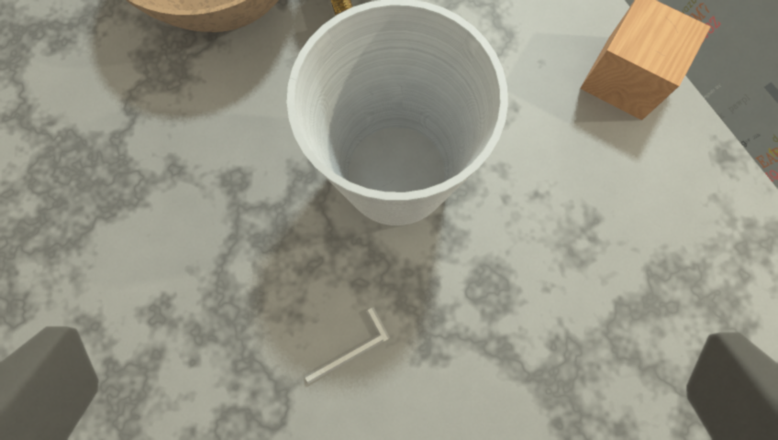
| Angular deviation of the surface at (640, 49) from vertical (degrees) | 90° |
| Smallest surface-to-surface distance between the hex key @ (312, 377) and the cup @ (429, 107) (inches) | 1.8 in |
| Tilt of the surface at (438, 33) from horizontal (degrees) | 82° |
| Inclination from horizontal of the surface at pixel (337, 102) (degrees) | 82° |
